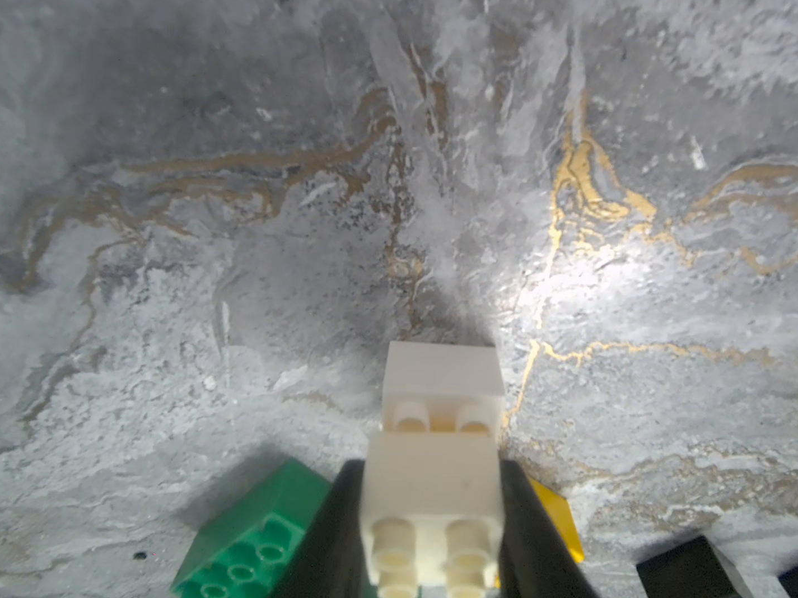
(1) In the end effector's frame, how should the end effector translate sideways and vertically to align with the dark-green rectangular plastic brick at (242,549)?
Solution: Go 6.4 centimeters left and 4.4 centimeters down.
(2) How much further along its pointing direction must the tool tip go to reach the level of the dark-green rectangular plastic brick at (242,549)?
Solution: 1.1 centimeters more.
